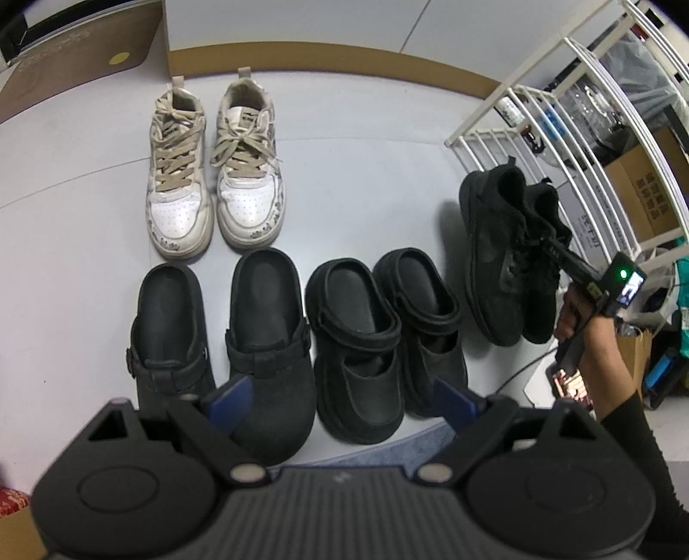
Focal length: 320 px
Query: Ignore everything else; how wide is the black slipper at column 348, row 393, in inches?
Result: It measures about 4.2in.
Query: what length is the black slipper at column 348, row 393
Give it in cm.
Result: About 25.8cm.
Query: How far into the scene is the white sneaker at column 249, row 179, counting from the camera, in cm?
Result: Roughly 42.4cm.
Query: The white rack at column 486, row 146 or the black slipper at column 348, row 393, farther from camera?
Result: The white rack is the farther one.
